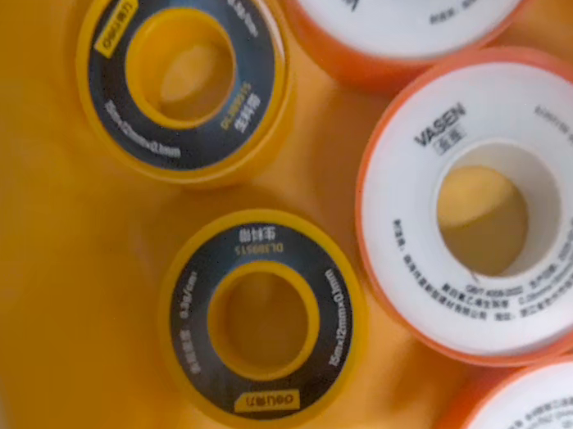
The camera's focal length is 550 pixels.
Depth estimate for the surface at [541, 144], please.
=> That's 13.5 centimetres.
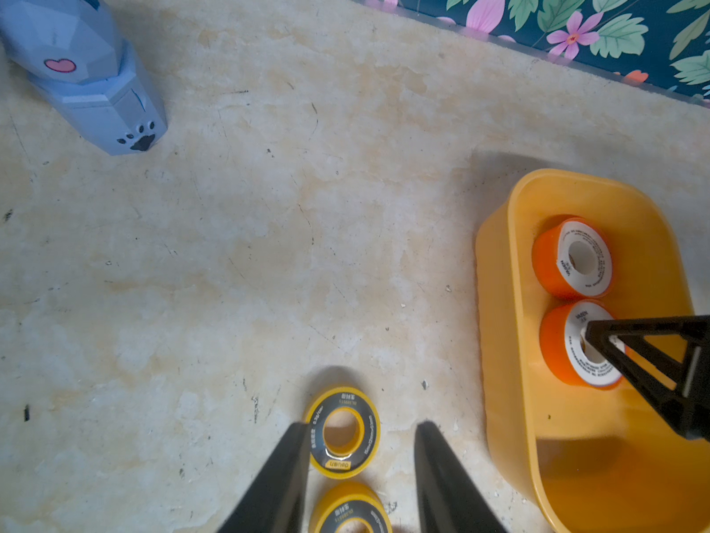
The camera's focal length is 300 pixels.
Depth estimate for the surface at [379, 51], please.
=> That's 31.7 centimetres.
